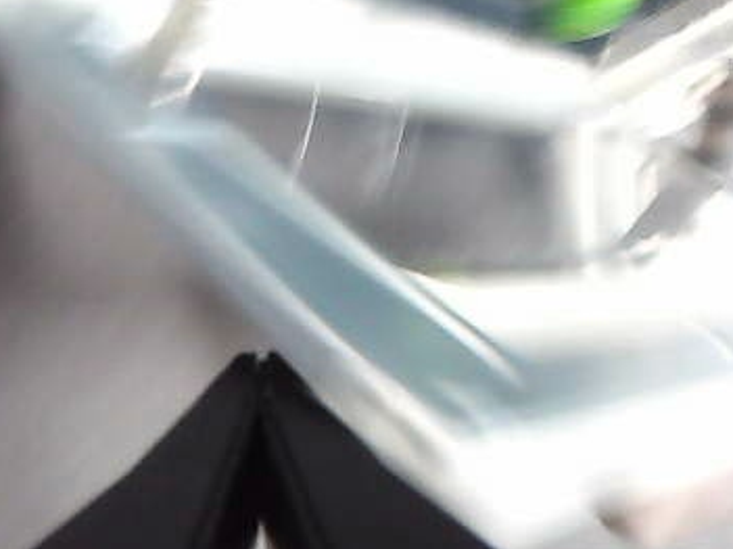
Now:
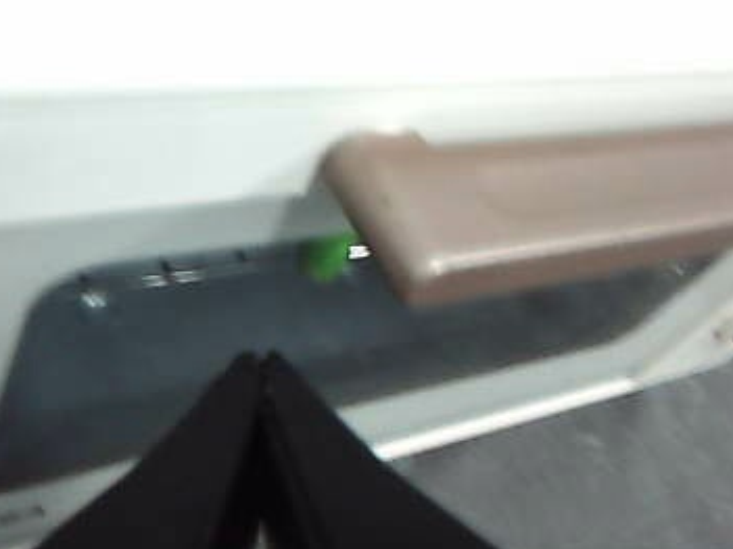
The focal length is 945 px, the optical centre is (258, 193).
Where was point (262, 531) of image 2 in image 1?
on the gripper
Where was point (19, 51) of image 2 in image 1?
out of view
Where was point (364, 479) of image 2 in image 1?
on the gripper
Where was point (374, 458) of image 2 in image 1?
on the gripper
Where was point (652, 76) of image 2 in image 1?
out of view
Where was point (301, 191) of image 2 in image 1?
out of view
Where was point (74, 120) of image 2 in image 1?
out of view
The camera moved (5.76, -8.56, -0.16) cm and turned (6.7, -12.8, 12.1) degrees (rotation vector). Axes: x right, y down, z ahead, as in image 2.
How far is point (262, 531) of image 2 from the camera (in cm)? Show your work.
Match in image 1: it moves with the camera, so can't triangulate
Depth ~ 11.8 cm
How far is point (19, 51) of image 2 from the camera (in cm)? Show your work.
Match in image 1: out of view, so can't triangulate
Depth ~ 12.4 cm
